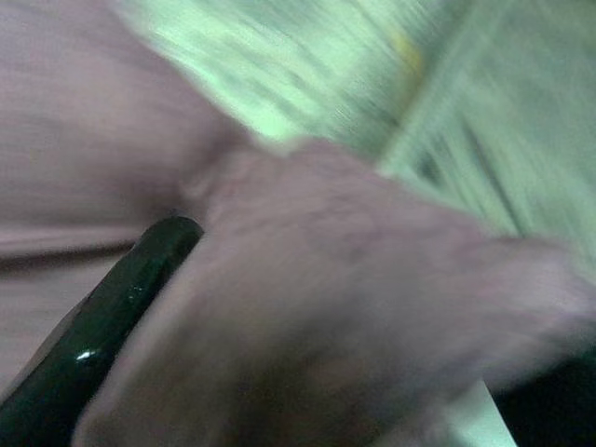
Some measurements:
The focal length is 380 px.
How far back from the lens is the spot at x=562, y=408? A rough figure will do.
The camera is 60 mm from the spot at x=562, y=408.
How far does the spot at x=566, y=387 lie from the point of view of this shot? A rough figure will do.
Maybe 59 mm.
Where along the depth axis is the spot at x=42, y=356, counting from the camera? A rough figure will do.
Its depth is about 57 mm.
